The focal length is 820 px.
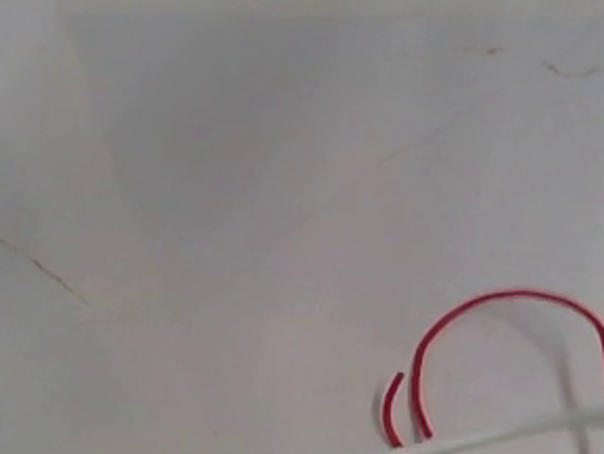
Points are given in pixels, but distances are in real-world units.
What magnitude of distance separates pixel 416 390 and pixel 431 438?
14 mm

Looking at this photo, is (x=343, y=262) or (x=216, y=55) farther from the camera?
(x=216, y=55)

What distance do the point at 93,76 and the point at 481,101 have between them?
151 mm

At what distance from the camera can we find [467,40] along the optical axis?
1.028 ft

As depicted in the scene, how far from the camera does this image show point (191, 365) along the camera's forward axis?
21.1 centimetres

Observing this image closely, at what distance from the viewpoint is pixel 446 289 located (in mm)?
221

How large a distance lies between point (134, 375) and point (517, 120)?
0.487ft

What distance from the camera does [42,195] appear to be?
0.27m

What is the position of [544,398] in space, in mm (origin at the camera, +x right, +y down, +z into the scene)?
(57, 40, 191)

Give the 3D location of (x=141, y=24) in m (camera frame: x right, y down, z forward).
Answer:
(-0.068, -0.085, 0.357)

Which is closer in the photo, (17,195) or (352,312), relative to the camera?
(352,312)

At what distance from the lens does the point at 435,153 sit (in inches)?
10.45

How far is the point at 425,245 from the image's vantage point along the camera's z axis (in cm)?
23.4

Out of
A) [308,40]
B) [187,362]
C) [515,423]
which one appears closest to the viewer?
[515,423]

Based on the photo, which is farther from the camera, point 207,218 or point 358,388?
point 207,218

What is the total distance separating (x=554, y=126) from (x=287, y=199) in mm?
89

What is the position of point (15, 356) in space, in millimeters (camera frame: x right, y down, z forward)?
(-78, 35, 220)

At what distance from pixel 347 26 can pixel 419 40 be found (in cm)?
3.1

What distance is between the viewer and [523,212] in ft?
0.79

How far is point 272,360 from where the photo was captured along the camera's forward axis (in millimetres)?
209

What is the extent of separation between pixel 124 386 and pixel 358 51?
16.7cm

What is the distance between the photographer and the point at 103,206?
266mm

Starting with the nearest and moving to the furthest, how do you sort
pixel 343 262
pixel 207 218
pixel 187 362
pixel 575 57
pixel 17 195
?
pixel 187 362 → pixel 343 262 → pixel 207 218 → pixel 17 195 → pixel 575 57
